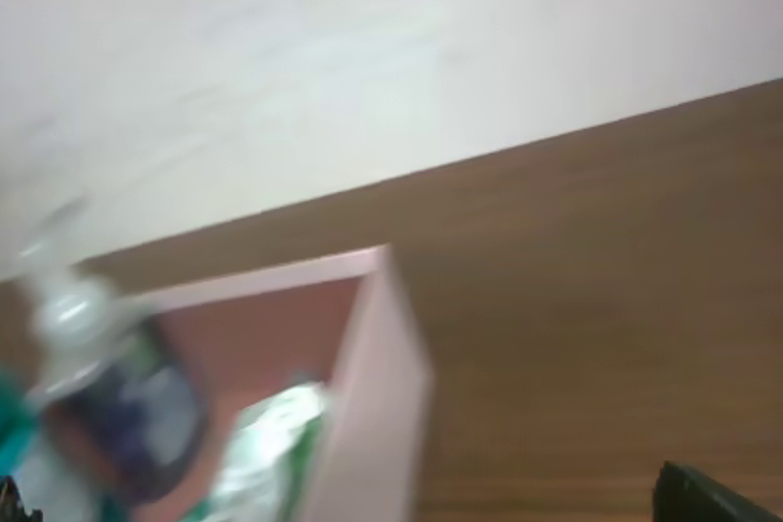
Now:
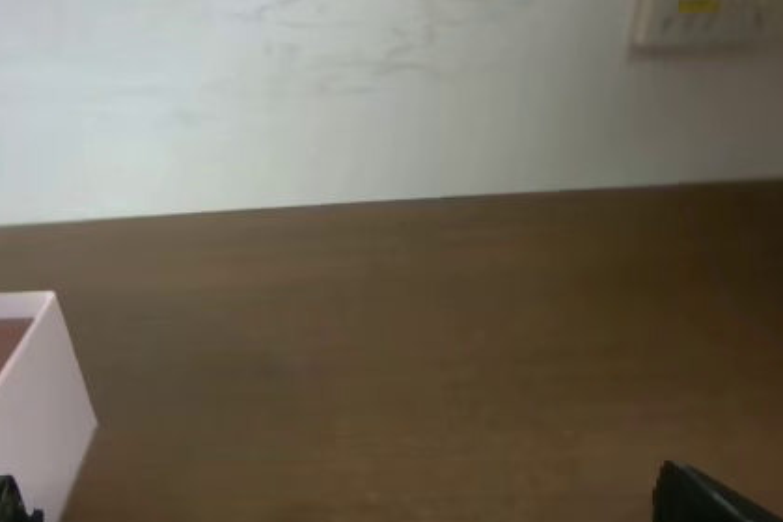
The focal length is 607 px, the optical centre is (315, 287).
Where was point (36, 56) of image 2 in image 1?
[307, 34]
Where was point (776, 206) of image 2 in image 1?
out of view
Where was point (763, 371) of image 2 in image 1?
out of view
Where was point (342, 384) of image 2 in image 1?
[702, 314]
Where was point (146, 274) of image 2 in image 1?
[442, 225]
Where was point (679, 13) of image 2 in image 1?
out of view
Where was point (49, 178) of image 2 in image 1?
[332, 149]
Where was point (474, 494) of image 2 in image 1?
out of view
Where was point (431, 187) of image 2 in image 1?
[770, 67]
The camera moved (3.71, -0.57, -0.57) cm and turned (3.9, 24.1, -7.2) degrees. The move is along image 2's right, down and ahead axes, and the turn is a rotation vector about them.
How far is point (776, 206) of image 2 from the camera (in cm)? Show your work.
Same point in image 1: out of view, so can't triangulate
Depth ≈ 57.6 cm
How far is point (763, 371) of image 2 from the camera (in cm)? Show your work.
Same point in image 1: out of view, so can't triangulate
Depth ≈ 37.1 cm
